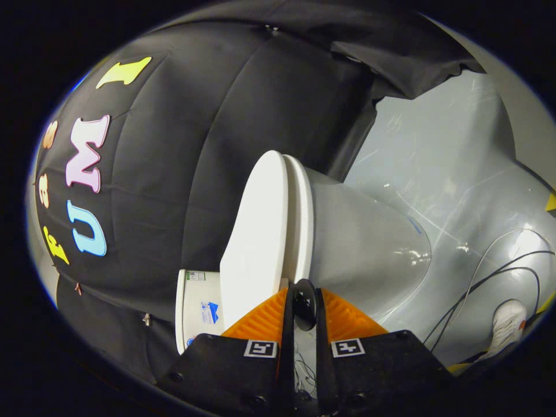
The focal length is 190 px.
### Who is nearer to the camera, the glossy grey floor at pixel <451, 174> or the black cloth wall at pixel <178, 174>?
the glossy grey floor

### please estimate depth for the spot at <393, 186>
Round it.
68 cm

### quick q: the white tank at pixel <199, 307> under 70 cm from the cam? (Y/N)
Y

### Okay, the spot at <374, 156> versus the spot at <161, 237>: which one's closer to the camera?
the spot at <161, 237>

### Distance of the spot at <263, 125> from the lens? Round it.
70 cm

